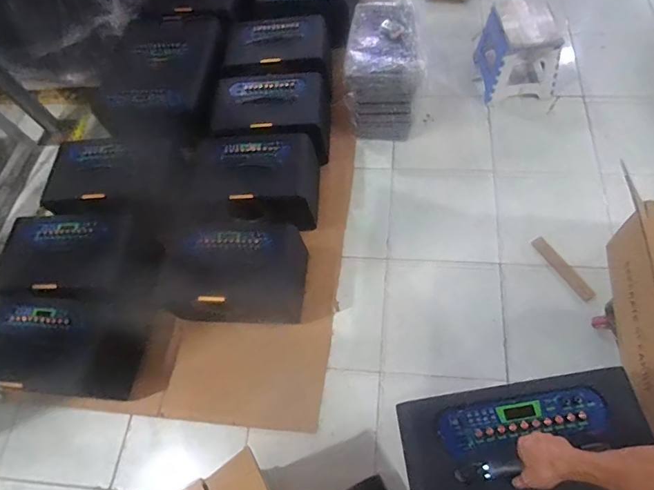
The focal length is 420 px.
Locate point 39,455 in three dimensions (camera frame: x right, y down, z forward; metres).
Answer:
(-0.882, 0.648, 1.383)

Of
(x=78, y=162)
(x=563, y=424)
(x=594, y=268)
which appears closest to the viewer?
(x=563, y=424)

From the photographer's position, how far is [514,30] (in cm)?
147.3

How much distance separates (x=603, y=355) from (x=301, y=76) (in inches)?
53.71

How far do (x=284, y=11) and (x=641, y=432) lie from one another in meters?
1.905

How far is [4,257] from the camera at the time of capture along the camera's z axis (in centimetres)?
140.6

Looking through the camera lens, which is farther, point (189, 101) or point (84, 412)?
point (189, 101)

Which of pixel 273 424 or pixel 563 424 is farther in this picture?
pixel 273 424

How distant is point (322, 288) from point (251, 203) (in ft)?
1.254

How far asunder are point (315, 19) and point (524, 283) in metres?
1.351

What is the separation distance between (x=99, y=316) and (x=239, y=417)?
1.789 feet

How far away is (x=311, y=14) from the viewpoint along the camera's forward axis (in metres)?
1.790

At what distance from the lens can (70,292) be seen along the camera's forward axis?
1365 millimetres

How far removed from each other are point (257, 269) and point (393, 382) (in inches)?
21.88

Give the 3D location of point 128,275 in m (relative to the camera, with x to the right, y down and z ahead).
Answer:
(-0.642, 0.099, 1.428)

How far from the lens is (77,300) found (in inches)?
53.91

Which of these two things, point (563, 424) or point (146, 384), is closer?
point (563, 424)

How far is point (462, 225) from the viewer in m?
1.505

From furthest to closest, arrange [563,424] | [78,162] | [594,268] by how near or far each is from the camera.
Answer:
[78,162] → [594,268] → [563,424]

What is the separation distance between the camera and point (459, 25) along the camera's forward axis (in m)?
1.921

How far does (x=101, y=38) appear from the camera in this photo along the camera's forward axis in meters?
1.775

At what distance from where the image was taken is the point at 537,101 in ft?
5.409

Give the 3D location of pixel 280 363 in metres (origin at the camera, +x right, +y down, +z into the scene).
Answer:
(-0.151, 0.393, 1.419)
